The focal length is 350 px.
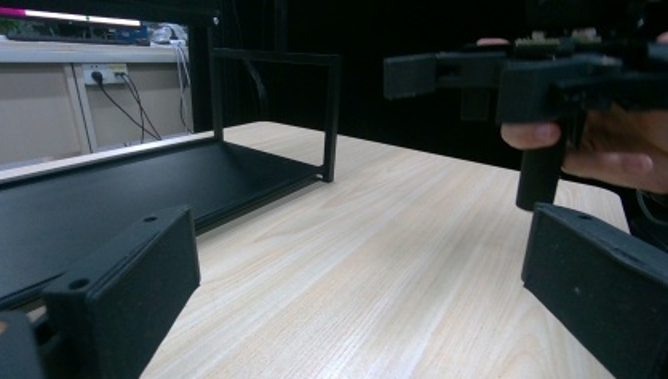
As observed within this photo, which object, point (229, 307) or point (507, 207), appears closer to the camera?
point (229, 307)

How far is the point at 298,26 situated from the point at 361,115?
40.8 centimetres

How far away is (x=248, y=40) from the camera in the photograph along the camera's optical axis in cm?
131.1

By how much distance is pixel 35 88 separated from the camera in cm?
129.5

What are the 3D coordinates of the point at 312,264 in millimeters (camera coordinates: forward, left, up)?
(242, 15, -52)

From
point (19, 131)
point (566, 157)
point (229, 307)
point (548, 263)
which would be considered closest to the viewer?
point (548, 263)

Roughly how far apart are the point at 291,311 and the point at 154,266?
0.458 feet

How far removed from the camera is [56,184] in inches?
12.92

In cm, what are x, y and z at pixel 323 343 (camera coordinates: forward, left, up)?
(17.9, 0.5, -7.9)

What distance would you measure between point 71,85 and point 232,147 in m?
1.336

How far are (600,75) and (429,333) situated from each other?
16.0 cm

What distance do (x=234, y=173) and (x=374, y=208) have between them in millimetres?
156

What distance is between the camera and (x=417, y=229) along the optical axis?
0.296 m

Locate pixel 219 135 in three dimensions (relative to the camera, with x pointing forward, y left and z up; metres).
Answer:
(0.485, 0.160, 0.076)

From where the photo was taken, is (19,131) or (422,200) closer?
(422,200)

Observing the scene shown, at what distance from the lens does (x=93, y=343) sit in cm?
5.4

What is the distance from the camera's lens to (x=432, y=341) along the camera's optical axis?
0.183 m

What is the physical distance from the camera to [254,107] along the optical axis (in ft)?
4.901

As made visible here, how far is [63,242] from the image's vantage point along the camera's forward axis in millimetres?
241

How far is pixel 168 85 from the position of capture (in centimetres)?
166.5

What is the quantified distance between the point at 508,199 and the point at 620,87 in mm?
210

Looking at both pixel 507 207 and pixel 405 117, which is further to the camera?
pixel 405 117

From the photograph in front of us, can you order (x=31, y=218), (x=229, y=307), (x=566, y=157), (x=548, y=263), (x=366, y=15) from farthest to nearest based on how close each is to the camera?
(x=366, y=15), (x=31, y=218), (x=566, y=157), (x=229, y=307), (x=548, y=263)
